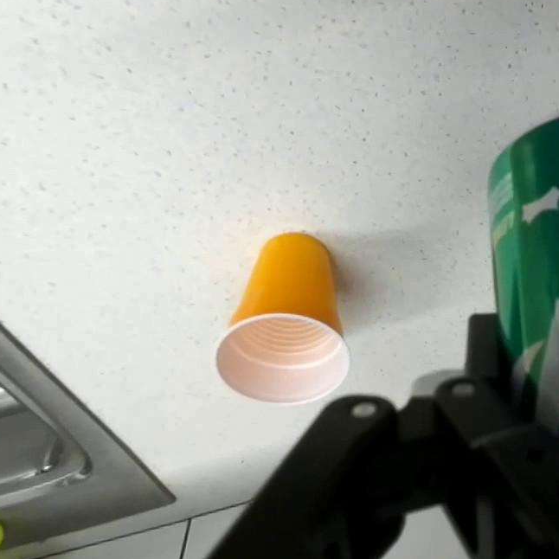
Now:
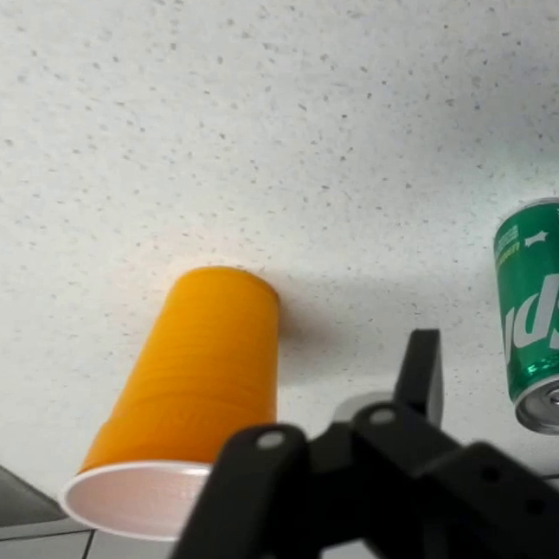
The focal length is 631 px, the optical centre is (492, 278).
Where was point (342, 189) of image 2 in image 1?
[365, 162]
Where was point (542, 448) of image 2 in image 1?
hidden
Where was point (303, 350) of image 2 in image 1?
[349, 302]
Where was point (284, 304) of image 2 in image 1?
[334, 260]
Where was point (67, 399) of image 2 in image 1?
[182, 367]
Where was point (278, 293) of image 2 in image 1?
[329, 251]
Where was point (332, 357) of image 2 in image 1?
[369, 306]
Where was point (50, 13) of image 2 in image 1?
[200, 67]
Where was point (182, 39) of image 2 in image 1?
[269, 73]
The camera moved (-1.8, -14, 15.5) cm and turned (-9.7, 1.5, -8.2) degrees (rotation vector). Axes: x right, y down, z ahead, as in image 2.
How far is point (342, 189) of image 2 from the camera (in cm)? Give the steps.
Match in image 1: (365, 162)
Lens distortion: small
Corrected for the turn = (365, 162) rotated by (9.7, -1.5, 8.2) degrees = (368, 27)
Shift in y = 27 - 189 = -162 px
Pixels from centre = 27 - 278 = -251 px
Depth = (focal length * move down - pixels from centre * move ahead) / shift = (631 * (-14) - (-251) * 15.5) / (-162) = (-8834 - (-3890.5)) / (-162) = -4943.5 / (-162) = 30.5 cm
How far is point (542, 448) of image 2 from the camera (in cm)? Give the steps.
Match in image 1: hidden, so can't triangulate
Depth ≈ 54.2 cm
